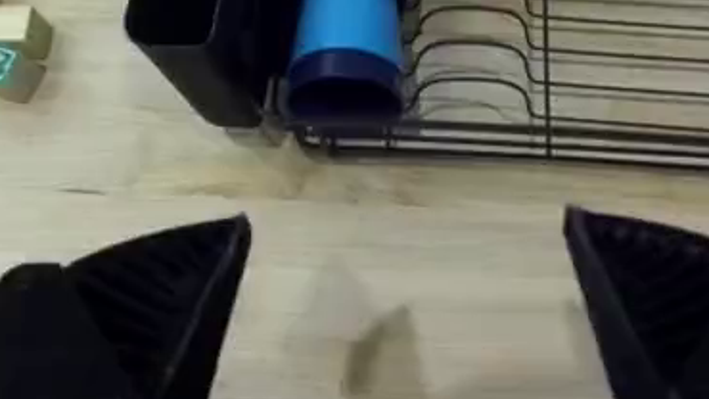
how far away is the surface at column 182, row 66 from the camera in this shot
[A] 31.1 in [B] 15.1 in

[B]

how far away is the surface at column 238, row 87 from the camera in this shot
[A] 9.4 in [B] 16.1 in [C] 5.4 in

[B]

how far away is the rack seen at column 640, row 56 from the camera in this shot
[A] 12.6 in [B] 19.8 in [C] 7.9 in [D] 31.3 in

[B]

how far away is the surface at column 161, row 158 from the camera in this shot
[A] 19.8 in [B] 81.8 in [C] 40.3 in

[A]

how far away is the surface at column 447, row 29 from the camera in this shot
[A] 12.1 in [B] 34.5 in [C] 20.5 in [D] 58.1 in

[C]

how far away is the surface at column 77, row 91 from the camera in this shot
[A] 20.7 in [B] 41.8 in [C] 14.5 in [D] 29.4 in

[A]

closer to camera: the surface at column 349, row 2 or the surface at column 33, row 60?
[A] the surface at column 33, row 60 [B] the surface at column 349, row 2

[B]

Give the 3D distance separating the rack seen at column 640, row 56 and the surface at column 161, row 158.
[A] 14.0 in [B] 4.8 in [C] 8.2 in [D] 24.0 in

[A]

